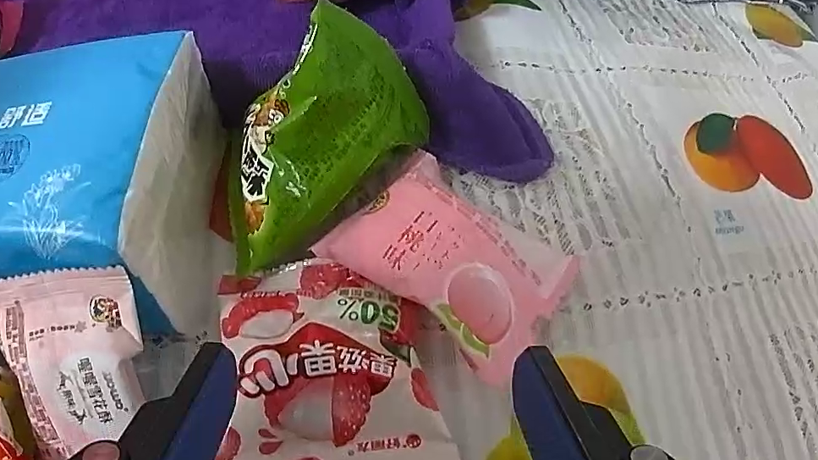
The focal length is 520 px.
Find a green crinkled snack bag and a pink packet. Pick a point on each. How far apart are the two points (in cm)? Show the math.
Green crinkled snack bag: at (348, 103), depth ≈ 15.3 cm
Pink packet: at (489, 279), depth ≈ 15.2 cm
Difference across the image ≈ 6.7 cm
Depth difference = 15.3 - 15.2 = 0.1 cm
Straight-line distance = √(difference across the image² + depth difference²) = √(6.7² + 0.1²) = 6.7 cm
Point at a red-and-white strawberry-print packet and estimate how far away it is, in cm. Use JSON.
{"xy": [333, 406], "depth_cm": 13.1}
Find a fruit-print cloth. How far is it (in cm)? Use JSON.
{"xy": [776, 314], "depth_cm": 15.5}
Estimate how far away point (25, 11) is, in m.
0.284
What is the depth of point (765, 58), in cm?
24.4
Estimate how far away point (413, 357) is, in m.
0.145
